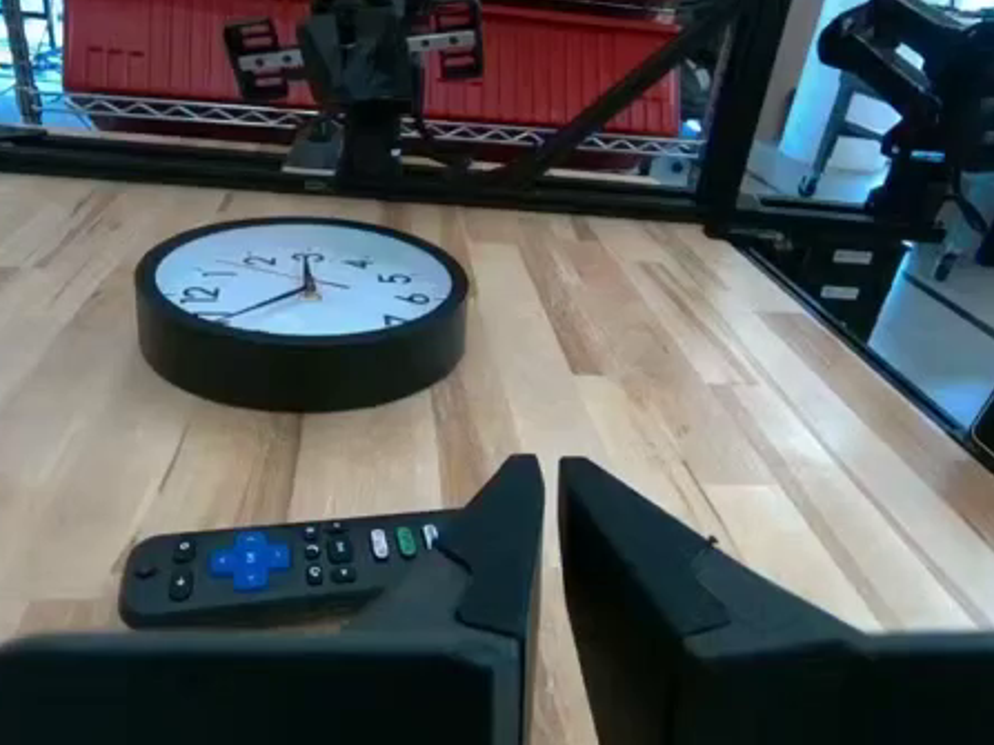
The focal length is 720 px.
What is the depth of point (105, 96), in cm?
85.5
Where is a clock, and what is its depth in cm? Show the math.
Location: (301, 316)
Endpoints: (138, 314), (463, 314)
Apparent size = 463 - 138 = 325 px
Physical size ≈ 19.4 cm
Depth = focal length × physical size / apparent size = 720 × 19.4 / 325 = 43.0 cm
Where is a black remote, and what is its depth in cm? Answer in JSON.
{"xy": [256, 574], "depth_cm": 27.6}
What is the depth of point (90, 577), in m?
0.290
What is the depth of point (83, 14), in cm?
85.1
